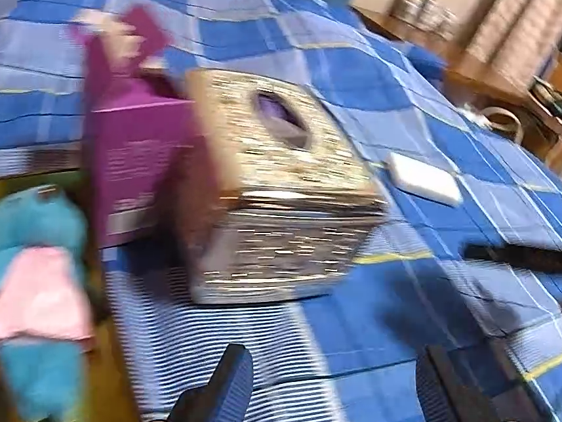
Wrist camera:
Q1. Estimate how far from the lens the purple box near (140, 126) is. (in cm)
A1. Roughly 21.3cm

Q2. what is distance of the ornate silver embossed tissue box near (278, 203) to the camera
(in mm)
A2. Roughly 219mm

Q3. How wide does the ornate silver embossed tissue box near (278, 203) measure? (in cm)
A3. Roughly 13.4cm

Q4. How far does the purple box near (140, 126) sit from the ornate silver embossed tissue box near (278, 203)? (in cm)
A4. Roughly 9.8cm

